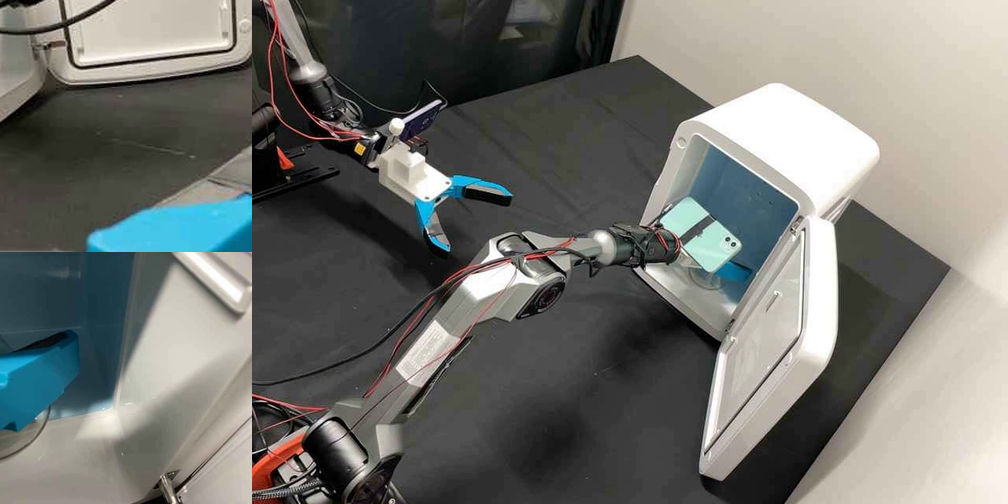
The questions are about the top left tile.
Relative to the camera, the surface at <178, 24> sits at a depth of 0.669m.
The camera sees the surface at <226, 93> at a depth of 0.620m.
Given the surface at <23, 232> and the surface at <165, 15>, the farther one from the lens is the surface at <165, 15>.
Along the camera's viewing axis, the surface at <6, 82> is 0.666m out.
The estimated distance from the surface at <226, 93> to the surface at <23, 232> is 0.297m.
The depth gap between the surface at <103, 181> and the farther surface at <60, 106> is 0.166m.
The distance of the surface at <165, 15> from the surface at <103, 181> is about 0.274m.
